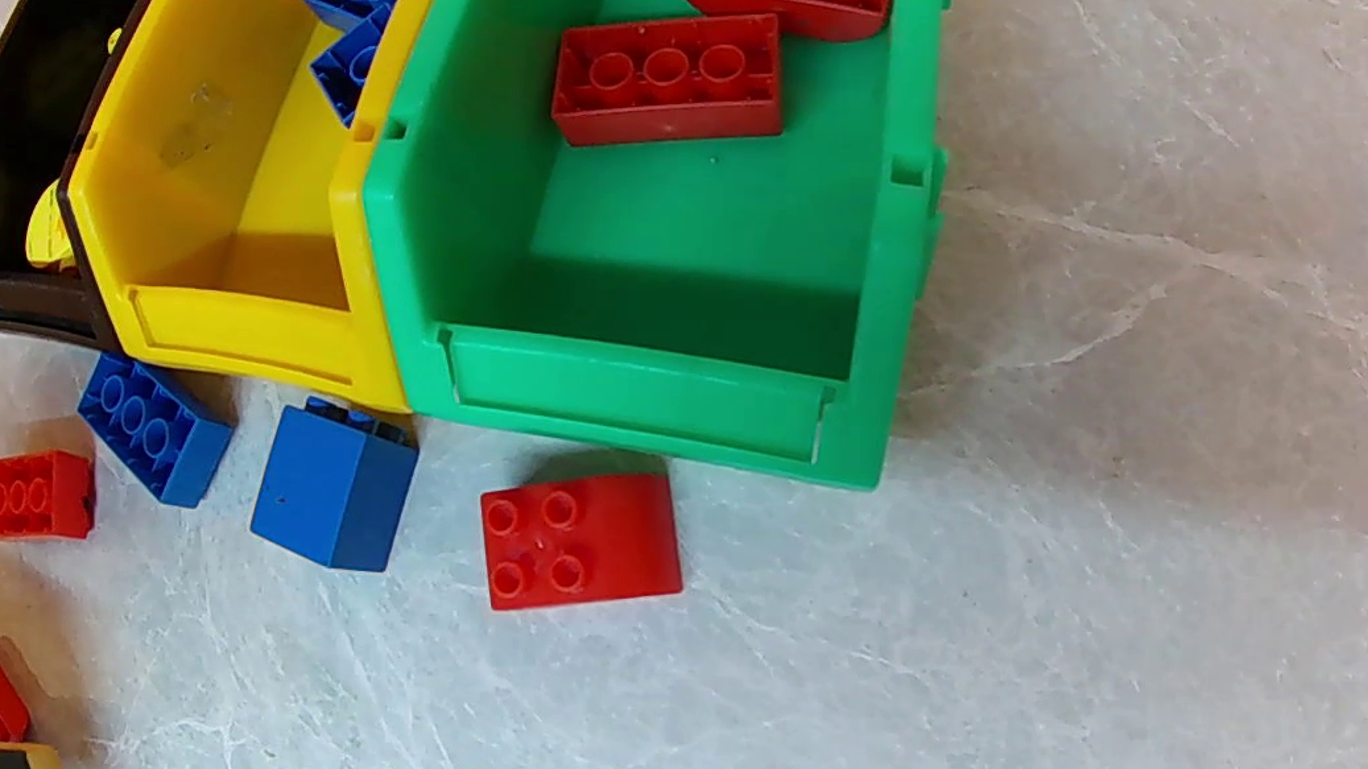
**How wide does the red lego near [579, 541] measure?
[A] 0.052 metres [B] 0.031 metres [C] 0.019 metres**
[B] 0.031 metres

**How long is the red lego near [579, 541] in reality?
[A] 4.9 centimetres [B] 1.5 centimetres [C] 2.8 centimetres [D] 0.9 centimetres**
[A] 4.9 centimetres

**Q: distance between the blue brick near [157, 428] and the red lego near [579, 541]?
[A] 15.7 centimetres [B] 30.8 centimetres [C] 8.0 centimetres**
[A] 15.7 centimetres

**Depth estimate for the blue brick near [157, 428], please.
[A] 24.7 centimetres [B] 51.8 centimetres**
[A] 24.7 centimetres

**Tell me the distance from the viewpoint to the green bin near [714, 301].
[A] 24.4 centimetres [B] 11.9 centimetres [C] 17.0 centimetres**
[A] 24.4 centimetres

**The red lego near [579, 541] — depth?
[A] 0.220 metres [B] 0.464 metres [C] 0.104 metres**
[A] 0.220 metres

